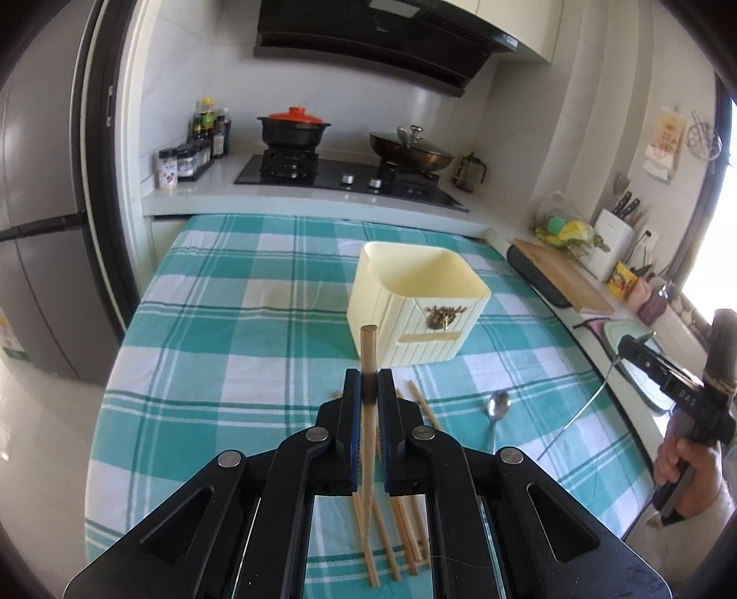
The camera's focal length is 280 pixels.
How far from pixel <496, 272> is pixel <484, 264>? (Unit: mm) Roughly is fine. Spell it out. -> Forty-one millimetres.
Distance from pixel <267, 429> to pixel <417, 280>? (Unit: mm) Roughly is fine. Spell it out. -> Two hundred ninety-nine millimetres.
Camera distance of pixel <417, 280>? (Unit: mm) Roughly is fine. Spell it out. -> Four hundred thirty-three millimetres.
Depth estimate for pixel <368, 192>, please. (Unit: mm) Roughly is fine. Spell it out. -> Seven hundred eighty-nine millimetres.
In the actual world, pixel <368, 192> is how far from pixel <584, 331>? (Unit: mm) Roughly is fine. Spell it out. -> Six hundred eighty-four millimetres.
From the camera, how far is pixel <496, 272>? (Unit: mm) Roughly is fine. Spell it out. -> Seven hundred sixteen millimetres.
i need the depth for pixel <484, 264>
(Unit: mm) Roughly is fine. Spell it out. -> Seven hundred thirty-three millimetres.
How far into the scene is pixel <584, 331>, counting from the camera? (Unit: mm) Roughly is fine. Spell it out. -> Five hundred four millimetres.
